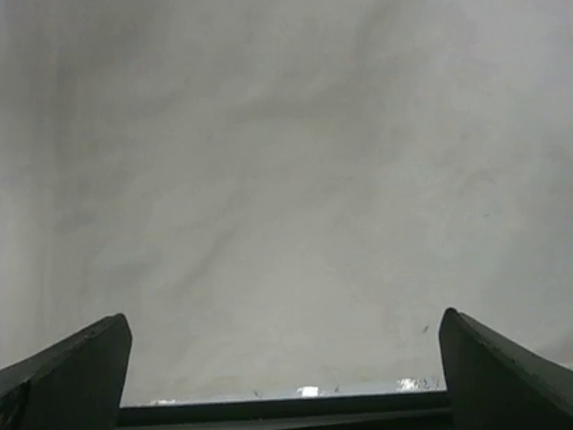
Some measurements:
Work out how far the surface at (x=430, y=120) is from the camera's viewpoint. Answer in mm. 256mm
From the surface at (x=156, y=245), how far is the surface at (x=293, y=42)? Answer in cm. 9.9cm
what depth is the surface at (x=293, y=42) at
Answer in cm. 21.8cm
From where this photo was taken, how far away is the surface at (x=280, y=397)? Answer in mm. 294mm
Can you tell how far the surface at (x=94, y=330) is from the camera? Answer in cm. 12.6cm
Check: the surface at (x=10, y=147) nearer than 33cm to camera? yes
